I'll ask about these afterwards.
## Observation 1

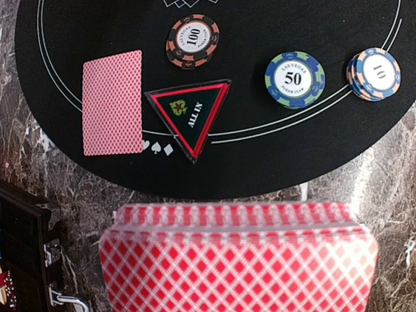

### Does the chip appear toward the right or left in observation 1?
right

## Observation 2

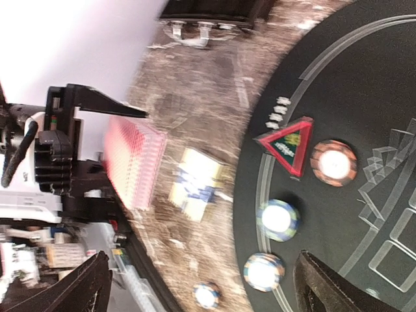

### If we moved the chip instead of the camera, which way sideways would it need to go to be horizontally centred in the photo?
left

